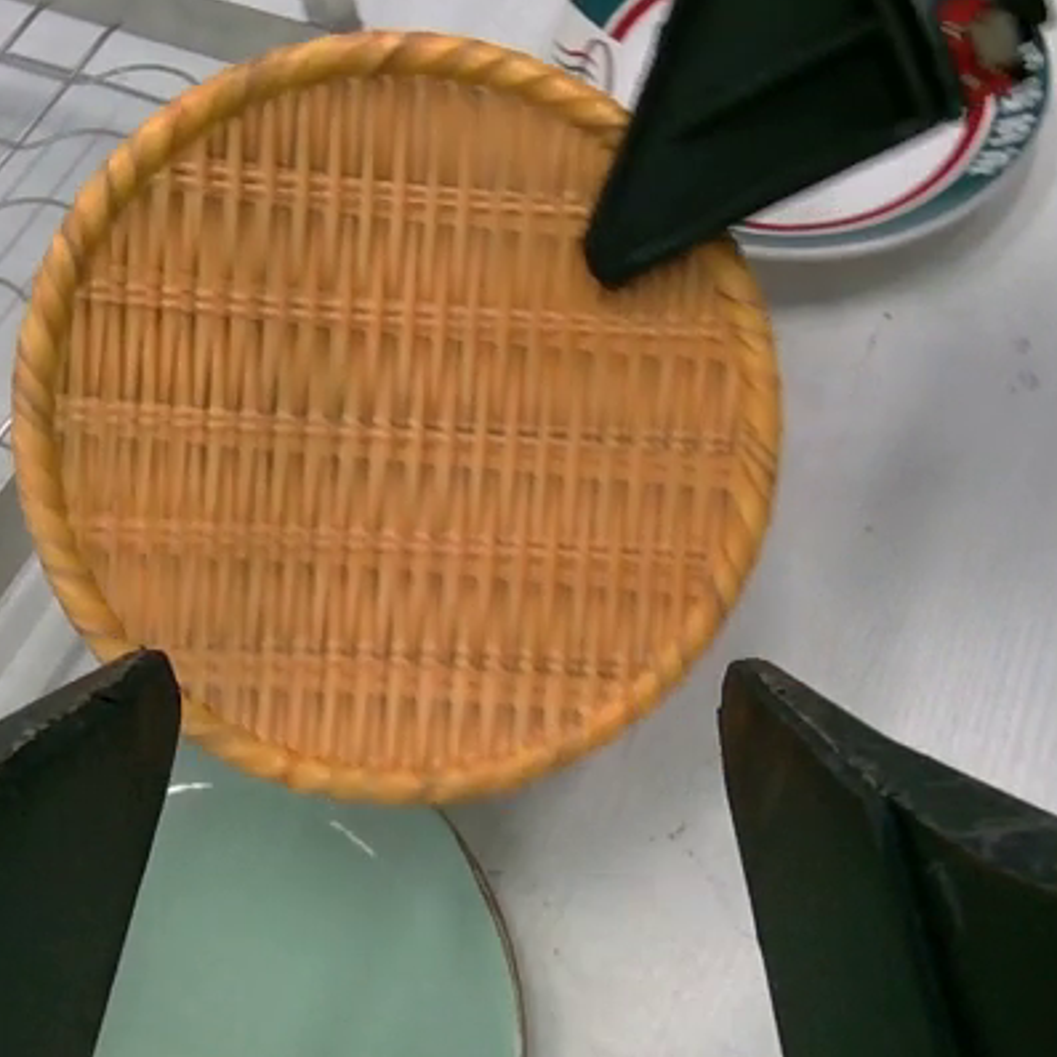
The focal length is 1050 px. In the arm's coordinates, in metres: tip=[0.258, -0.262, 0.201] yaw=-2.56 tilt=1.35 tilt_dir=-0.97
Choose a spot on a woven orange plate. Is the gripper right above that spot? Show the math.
Woven orange plate: pixel (427, 493)
Going straight down, the gripper lands at: (530, 896)
Gap right in the picture ≈ -0.016 m
Gap up in the picture ≈ 0.075 m
Picture right, in the arm's axes = (cos(yaw), sin(yaw)) = (cos(-2.56), sin(-2.56)) = (-0.836, -0.549)
Picture up, in the arm's axes = (-sin(yaw), cos(yaw)) = (0.549, -0.836)
Move = gap right · picture right + gap up · picture up = -0.016 · (-0.836, -0.549) + 0.075 · (0.549, -0.836) = (0.055, -0.054) m
New position = tip + move = (0.258, -0.262) + (0.055, -0.054) = (0.313, -0.316) m
Length of the move = √(0.055² + (-0.054)²) = 0.077 m
Lined up (within 0.02 m)? 0.077 ≥ 0.02, so no
